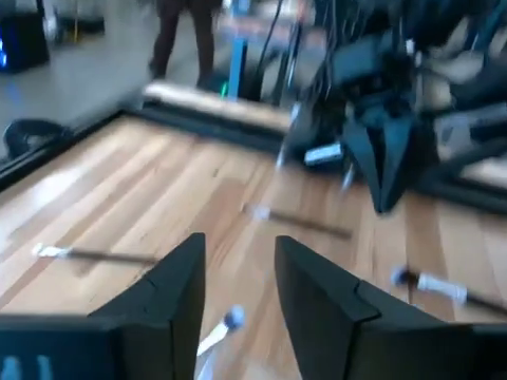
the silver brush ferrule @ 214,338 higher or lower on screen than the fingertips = lower
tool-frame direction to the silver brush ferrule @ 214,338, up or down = down
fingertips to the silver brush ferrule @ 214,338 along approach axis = 14.6 cm
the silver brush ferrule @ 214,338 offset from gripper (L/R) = 1.1 cm left
